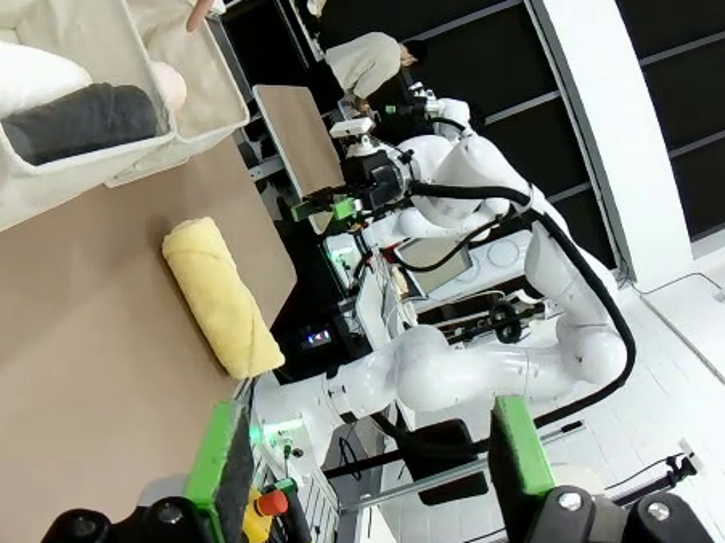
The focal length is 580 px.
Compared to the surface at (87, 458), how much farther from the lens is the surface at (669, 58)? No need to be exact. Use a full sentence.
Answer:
Seen from the camera, the surface at (669, 58) lies further off than the surface at (87, 458) by about 3.3 m.
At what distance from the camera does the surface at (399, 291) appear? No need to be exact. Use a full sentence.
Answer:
The range from the camera to the surface at (399, 291) is 2.9 m.
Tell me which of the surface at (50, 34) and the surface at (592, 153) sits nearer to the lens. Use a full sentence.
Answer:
Between the surface at (50, 34) and the surface at (592, 153), the lens is nearest to the surface at (50, 34).
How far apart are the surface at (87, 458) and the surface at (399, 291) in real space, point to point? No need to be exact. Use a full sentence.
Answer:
The distance from the surface at (87, 458) to the surface at (399, 291) is 2.5 m.
